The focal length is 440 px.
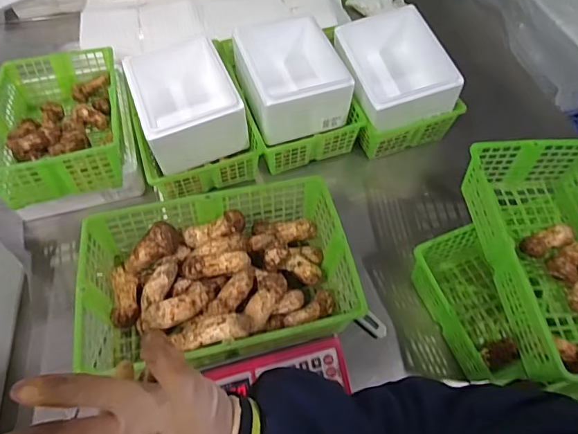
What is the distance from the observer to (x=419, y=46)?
870mm

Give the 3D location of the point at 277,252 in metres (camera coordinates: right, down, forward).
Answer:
(-0.016, 0.045, 0.620)

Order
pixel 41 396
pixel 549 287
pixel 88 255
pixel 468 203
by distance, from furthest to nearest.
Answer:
1. pixel 468 203
2. pixel 549 287
3. pixel 88 255
4. pixel 41 396

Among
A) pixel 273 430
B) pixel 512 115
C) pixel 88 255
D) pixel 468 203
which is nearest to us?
pixel 273 430

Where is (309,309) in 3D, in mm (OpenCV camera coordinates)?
(27, 117, 613)

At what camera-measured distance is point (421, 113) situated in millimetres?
837

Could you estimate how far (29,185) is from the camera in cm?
69.9

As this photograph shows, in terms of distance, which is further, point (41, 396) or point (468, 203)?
point (468, 203)

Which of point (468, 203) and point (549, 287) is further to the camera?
point (468, 203)

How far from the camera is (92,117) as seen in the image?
2.741 feet

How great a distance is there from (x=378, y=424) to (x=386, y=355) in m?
0.37

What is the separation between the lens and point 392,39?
91.3cm

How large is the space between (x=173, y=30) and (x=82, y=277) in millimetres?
688

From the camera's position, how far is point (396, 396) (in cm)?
40.8

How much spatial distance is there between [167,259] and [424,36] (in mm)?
647

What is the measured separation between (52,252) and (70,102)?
1.063 ft

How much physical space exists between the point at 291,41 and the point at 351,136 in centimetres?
26.2

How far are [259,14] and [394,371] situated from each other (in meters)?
0.83

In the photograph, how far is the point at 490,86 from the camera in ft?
3.85

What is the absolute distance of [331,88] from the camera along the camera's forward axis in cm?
80.4

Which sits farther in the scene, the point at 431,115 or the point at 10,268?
the point at 431,115

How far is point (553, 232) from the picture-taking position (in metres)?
0.69

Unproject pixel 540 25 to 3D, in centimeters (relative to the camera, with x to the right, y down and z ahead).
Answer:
(99.4, -76.4, 167.8)
